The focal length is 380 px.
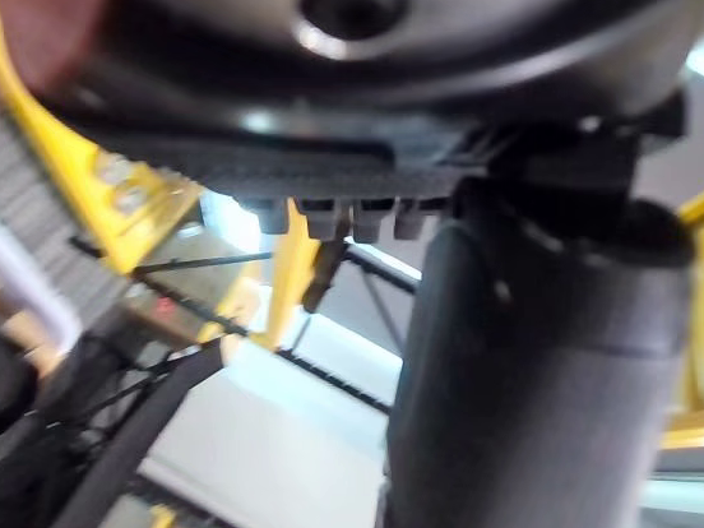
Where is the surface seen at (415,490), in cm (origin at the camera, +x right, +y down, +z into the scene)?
(1.0, 3.7, 6.1)

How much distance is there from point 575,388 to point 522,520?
2.1cm

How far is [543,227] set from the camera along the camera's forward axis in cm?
4.6

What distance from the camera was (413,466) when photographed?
61 millimetres

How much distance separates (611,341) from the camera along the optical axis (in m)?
0.043

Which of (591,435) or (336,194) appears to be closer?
(591,435)

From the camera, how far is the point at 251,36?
41 millimetres

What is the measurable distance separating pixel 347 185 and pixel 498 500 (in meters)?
0.051

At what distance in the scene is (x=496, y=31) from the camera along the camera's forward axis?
0.040 m

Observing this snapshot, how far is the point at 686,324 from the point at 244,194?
2.63 inches

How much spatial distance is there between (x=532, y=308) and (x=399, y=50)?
0.107ft

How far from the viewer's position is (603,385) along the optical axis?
4.5 cm

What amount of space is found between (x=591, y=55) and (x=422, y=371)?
0.045 metres

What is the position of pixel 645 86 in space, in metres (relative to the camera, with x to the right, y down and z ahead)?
(0.034, -0.020, 0.044)

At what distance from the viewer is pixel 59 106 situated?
0.048 m

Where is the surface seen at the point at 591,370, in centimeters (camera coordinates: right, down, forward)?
(2.8, 1.2, 4.4)

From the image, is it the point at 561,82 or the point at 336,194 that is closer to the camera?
the point at 561,82

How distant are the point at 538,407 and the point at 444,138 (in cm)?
3.5

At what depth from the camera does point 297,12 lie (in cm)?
4.0

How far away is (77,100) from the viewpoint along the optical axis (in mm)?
46

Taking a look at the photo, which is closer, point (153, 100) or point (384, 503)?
point (153, 100)
